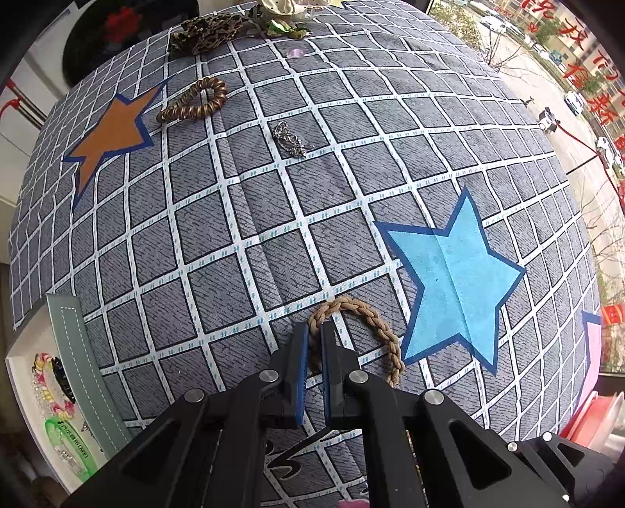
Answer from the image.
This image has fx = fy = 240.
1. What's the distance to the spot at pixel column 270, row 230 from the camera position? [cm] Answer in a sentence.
The range from the camera to the spot at pixel column 270, row 230 is 13.7 cm.
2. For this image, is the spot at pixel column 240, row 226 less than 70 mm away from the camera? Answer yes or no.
No.
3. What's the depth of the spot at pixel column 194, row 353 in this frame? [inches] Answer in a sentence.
The depth of the spot at pixel column 194, row 353 is 4.9 in.
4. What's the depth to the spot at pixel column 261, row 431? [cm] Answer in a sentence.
Along the camera's viewing axis, the spot at pixel column 261, row 431 is 5.8 cm out.
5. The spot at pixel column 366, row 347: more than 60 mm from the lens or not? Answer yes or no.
Yes.
